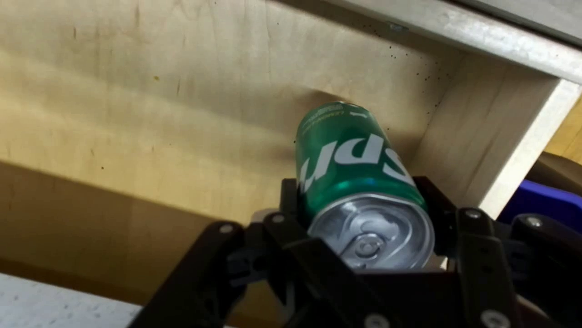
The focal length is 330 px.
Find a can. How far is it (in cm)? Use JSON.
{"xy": [362, 205], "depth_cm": 12.3}
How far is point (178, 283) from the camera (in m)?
0.091
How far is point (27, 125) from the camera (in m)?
0.254
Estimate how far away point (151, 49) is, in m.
0.226
